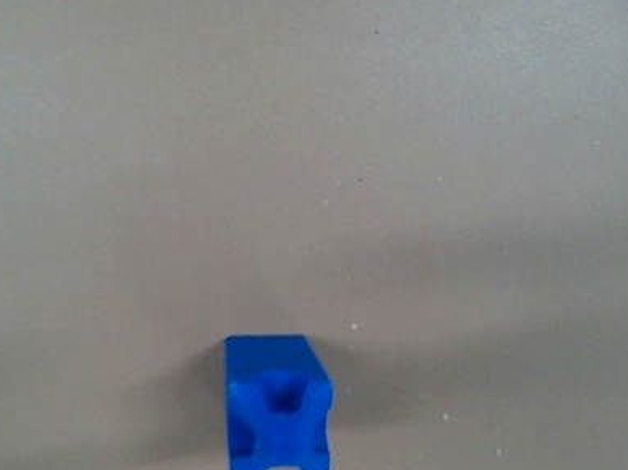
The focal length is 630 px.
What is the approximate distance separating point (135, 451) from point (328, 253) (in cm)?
15.6

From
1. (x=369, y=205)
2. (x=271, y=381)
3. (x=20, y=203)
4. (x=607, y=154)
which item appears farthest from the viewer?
(x=607, y=154)

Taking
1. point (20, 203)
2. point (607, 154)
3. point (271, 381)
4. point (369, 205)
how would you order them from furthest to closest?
point (607, 154), point (369, 205), point (20, 203), point (271, 381)

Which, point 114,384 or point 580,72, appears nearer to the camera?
point 114,384

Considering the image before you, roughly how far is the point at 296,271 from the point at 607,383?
20.7 cm

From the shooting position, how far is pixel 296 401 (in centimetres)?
27.2

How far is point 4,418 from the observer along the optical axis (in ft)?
1.06

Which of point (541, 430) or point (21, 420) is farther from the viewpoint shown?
point (541, 430)

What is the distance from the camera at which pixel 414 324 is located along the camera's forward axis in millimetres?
361

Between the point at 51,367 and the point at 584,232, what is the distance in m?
0.31

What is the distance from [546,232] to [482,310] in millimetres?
57

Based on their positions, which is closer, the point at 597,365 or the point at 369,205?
the point at 369,205

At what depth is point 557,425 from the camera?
0.39m

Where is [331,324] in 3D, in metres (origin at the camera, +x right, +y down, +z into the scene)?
(0.010, 0.051, 0.352)

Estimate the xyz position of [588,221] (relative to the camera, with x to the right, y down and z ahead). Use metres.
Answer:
(0.158, -0.007, 0.374)

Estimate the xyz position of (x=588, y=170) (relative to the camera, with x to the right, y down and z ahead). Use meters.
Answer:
(0.156, -0.036, 0.370)

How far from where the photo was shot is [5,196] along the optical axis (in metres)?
0.31

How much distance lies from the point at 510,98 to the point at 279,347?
0.612 ft

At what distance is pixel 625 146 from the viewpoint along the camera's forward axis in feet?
1.22

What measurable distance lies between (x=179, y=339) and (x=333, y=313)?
87 mm

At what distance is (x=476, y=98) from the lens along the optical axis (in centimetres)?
35.4

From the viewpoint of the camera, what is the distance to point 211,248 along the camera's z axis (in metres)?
0.34

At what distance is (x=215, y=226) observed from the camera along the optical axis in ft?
1.10
